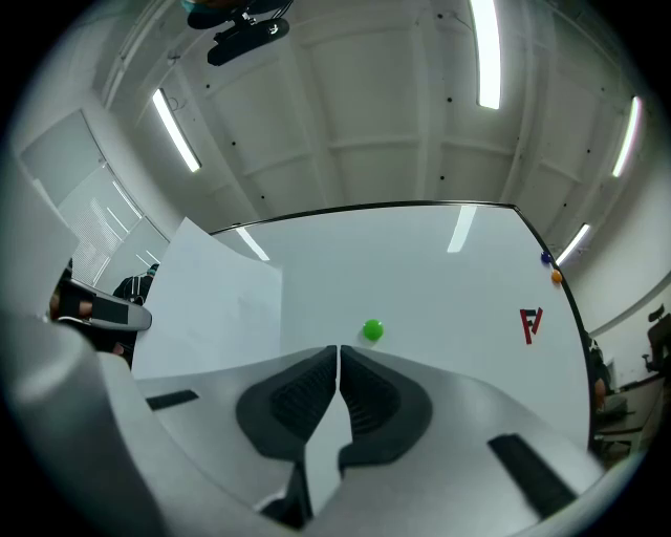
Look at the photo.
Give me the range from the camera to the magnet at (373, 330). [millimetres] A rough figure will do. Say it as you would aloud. two hundred twenty millimetres
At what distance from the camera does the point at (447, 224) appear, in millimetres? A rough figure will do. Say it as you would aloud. three hundred thirteen millimetres
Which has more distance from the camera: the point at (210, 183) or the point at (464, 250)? the point at (210, 183)
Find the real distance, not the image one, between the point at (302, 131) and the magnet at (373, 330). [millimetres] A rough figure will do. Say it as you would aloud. two thousand six hundred ninety-five millimetres
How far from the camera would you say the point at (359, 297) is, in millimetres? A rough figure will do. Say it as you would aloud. two hundred sixty millimetres
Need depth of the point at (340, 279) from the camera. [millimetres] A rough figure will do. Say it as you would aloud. two hundred ninety-three millimetres
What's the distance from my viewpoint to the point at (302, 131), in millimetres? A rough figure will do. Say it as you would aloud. one thousand eight hundred forty-nine millimetres
